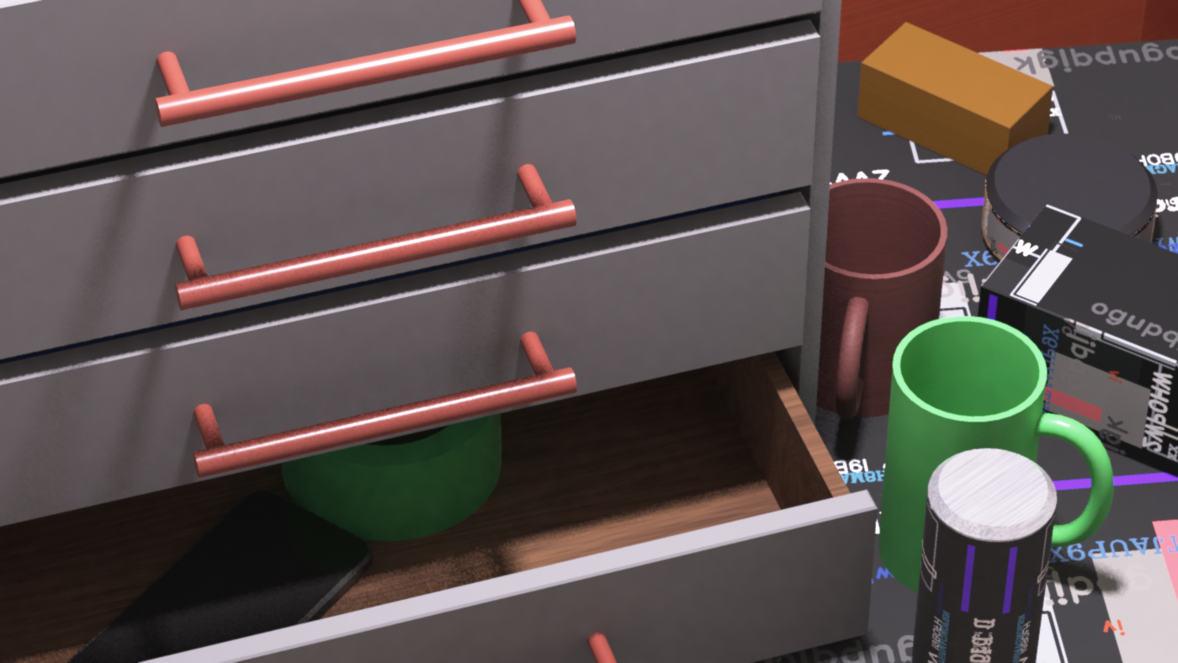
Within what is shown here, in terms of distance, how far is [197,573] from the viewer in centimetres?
156.1

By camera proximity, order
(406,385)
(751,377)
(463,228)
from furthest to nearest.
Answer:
(751,377), (406,385), (463,228)

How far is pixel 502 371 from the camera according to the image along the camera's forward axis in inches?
59.03

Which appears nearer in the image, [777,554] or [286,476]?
[777,554]

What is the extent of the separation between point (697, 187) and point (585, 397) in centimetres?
21.7

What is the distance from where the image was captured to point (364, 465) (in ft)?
5.10

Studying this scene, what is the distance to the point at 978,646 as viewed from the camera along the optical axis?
146.8 centimetres

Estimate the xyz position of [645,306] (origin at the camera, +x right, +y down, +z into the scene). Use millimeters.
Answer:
(24, -11, 1501)

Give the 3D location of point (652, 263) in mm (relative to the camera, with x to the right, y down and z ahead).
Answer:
(27, -29, 1485)

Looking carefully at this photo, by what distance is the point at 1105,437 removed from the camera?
1.64m

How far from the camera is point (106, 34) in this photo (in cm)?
131.6

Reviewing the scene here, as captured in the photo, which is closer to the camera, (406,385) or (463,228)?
(463,228)

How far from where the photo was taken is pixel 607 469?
5.315ft

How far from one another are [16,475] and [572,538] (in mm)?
270

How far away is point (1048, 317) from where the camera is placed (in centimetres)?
161.6

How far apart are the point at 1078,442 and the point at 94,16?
1.572ft

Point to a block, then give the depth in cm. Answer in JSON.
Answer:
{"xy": [951, 98], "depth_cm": 178.0}

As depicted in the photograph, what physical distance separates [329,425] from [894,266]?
35.5 cm
